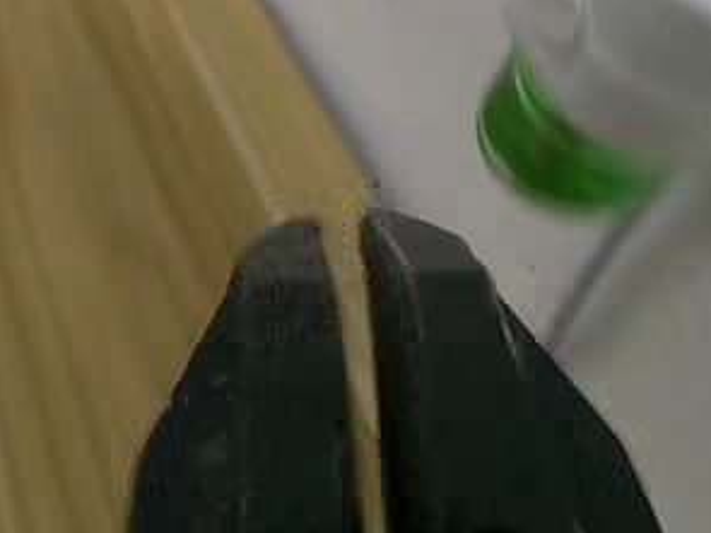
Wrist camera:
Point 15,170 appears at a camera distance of 42.0 cm.
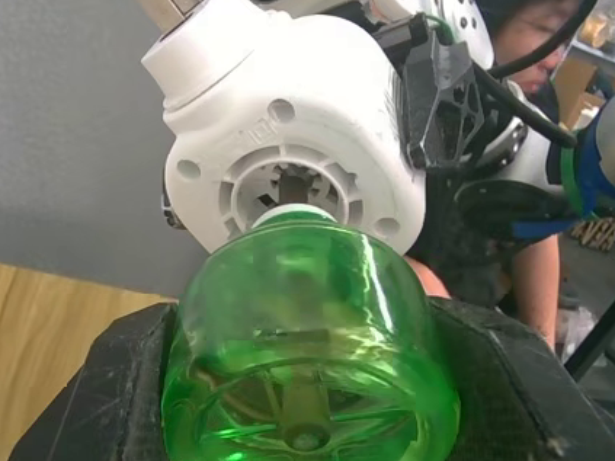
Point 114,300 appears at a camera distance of 51.4 cm.
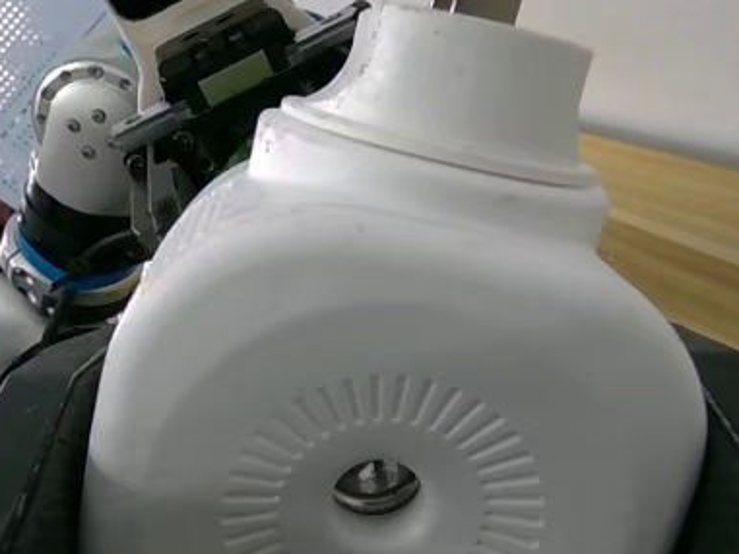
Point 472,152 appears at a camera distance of 6.8 cm.
